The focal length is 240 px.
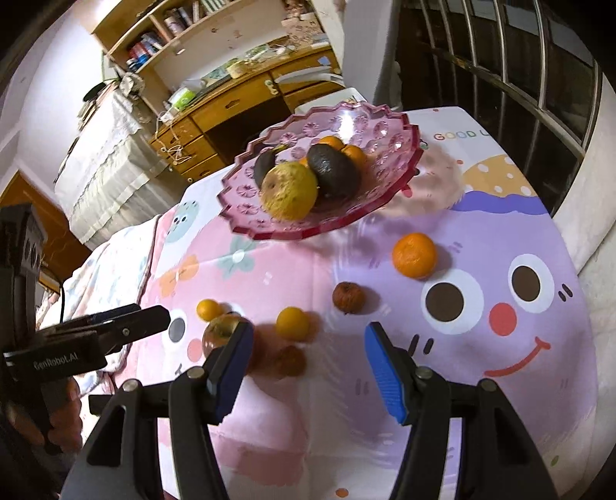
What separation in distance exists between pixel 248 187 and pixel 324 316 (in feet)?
0.708

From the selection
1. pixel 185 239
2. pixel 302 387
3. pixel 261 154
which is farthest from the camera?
pixel 185 239

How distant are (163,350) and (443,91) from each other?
990mm

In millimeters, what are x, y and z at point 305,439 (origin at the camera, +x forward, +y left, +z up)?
(181, 4, -167)

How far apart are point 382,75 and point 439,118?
0.170m

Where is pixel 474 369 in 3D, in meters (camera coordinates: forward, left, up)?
(0.156, -0.147, -0.093)

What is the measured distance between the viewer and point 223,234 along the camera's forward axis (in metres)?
0.363

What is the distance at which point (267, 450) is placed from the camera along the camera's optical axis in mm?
185

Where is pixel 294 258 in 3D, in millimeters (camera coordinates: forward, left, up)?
(286, 17, 8)

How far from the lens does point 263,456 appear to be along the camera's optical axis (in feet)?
0.599

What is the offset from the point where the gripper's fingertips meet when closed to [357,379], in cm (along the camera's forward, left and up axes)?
(6.5, -4.3, -6.8)

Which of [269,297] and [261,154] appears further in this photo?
[261,154]

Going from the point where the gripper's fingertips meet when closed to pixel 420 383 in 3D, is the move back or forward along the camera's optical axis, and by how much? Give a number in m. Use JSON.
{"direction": "back", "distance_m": 0.059}

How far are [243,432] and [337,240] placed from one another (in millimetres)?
247

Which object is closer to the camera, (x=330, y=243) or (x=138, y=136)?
(x=330, y=243)

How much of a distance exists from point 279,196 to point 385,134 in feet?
0.574

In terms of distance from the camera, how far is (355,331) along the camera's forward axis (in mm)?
218

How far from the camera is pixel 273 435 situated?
19.2 centimetres

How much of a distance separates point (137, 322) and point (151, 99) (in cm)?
167.8

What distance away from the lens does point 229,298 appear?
295 millimetres

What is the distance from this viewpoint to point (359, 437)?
0.547 feet

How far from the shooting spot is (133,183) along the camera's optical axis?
3.752 ft

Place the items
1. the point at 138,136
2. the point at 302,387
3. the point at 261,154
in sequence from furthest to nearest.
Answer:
the point at 138,136
the point at 261,154
the point at 302,387

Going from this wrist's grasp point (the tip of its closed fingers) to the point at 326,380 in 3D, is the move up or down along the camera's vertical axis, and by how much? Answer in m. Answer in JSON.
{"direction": "down", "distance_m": 0.073}

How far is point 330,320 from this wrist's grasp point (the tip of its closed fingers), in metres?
0.107

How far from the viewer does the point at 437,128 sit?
1.007 ft

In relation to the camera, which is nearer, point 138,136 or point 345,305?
point 345,305
